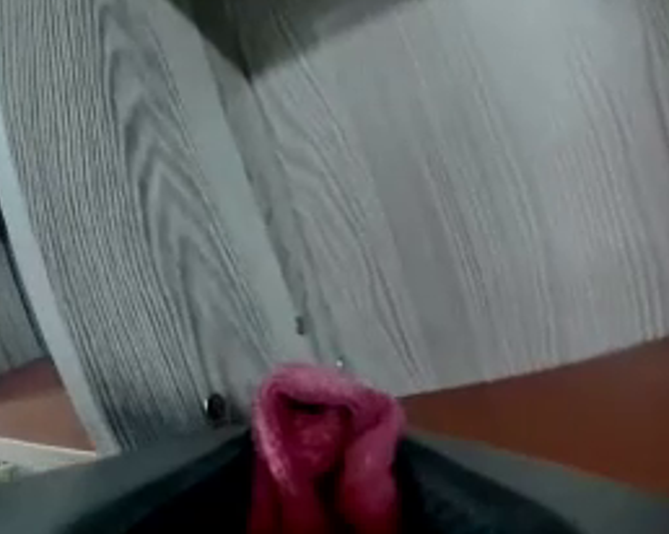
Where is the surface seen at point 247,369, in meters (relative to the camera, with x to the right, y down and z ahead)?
(-0.031, 0.037, 0.137)

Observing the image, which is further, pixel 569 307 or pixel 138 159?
pixel 569 307

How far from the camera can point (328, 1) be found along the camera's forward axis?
0.544ft

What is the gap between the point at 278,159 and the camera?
195 millimetres

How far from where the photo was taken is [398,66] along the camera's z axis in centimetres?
16.5

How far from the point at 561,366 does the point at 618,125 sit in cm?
11.1

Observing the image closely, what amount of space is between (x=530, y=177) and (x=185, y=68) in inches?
6.08

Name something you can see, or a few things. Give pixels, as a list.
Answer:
- red cloth (320, 478)

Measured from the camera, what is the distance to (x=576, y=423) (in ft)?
0.428

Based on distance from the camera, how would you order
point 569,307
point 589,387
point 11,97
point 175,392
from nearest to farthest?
point 11,97, point 175,392, point 589,387, point 569,307

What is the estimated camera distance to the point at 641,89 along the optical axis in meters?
0.133

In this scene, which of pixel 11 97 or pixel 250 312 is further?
pixel 250 312

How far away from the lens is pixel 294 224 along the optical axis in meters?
0.199

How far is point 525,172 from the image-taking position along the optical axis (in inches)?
6.28

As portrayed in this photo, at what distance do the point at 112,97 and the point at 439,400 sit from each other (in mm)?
188

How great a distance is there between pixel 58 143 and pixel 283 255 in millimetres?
111

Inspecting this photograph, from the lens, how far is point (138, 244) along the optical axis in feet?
0.345

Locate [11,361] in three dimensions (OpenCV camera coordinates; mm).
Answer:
(-289, 91, 291)
